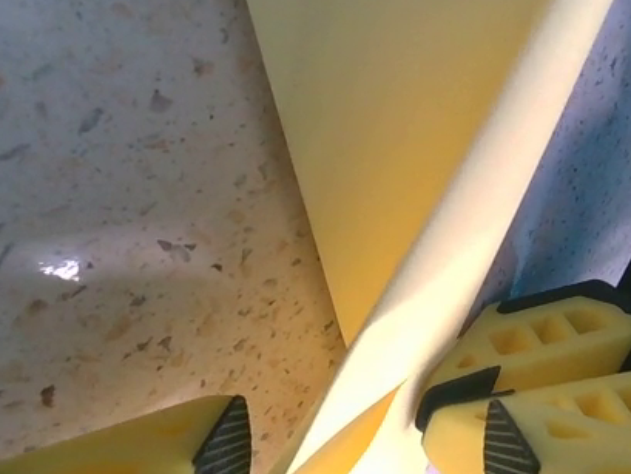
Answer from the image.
the spot at pixel (10, 260) camera distance ... 0.07 m.
the spot at pixel (164, 297) camera distance ... 0.09 m.
est. distance the spot at pixel (10, 260) to the spot at pixel (318, 235) ... 0.05 m.
measured depth of the spot at pixel (5, 10) ... 0.06 m.
